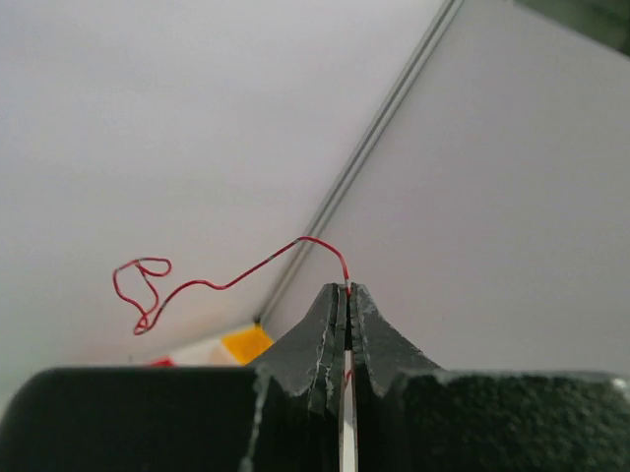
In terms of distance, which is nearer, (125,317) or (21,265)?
(21,265)

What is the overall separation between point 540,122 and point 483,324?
39.4 centimetres

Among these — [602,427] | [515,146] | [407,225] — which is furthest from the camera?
[407,225]

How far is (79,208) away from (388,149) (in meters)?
0.58

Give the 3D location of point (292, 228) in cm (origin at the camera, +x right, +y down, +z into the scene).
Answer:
(-4.7, -1.6, 97.6)

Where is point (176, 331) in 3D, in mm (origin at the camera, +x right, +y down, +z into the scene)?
(-282, 198, 905)

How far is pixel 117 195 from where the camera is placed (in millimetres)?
590

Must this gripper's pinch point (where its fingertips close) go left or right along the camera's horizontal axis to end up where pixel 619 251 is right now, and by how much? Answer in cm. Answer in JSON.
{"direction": "right", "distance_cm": 49.8}

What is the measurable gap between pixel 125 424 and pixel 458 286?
0.87 meters

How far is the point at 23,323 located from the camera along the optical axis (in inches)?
24.47

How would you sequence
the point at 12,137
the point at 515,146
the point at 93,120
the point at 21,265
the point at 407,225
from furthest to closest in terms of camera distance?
the point at 407,225 → the point at 515,146 → the point at 21,265 → the point at 93,120 → the point at 12,137

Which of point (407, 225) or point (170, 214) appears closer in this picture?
point (170, 214)

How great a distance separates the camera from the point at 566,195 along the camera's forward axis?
2.314ft

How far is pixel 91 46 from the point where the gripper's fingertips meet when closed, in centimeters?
43.2

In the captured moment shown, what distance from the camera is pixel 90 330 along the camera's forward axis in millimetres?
727

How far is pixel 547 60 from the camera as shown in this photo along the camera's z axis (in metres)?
0.70

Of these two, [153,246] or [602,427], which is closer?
[602,427]

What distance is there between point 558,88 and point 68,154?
2.418 ft

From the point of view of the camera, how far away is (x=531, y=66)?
717mm

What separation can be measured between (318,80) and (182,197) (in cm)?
28.8

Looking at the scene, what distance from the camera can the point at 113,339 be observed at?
78.1 centimetres

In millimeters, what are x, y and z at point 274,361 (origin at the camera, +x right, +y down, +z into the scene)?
(-7, 23, 80)

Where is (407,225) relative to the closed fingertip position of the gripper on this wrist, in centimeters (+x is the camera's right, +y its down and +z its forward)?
(18.4, -4.2, 74.5)

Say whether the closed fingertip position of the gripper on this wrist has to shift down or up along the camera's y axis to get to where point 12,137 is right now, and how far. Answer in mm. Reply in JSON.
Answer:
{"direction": "up", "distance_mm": 119}

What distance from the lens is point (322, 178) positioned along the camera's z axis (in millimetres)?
919

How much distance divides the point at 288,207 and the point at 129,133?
41.0 centimetres

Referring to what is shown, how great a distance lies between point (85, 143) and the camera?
1.676 feet
